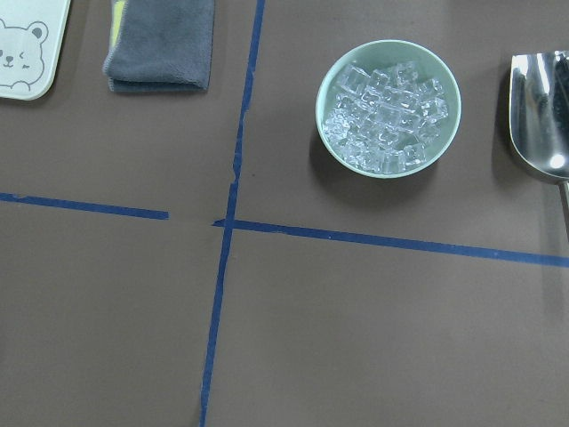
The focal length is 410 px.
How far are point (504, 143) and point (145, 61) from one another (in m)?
0.405

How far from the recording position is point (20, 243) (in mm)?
494

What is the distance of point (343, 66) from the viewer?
0.410 meters

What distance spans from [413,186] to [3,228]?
1.597 feet

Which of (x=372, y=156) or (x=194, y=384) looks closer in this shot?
(x=372, y=156)

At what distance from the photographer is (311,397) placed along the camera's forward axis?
0.433 metres

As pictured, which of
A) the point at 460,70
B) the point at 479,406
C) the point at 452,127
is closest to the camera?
the point at 452,127

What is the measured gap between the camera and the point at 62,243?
48.7 centimetres

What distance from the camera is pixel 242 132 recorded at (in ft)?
1.537

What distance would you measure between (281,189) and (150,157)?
16.0cm

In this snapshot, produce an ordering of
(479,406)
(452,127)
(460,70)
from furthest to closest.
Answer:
(460,70), (479,406), (452,127)

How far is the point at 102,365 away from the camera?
46.7cm

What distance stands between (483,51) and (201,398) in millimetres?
484

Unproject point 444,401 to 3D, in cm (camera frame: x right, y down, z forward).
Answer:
(16.1, 19.2, 41.5)

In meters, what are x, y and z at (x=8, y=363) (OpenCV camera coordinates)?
(-0.328, 0.179, 0.483)

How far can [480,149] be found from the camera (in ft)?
1.415

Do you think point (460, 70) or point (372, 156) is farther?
point (460, 70)

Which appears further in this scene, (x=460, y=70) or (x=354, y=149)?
(x=460, y=70)

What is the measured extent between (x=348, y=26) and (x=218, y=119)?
0.594 ft

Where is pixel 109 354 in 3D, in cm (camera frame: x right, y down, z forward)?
(-20.0, 16.2, 46.7)

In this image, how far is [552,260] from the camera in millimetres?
413

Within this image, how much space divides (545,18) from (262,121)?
1.052ft

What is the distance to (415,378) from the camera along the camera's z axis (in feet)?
1.381
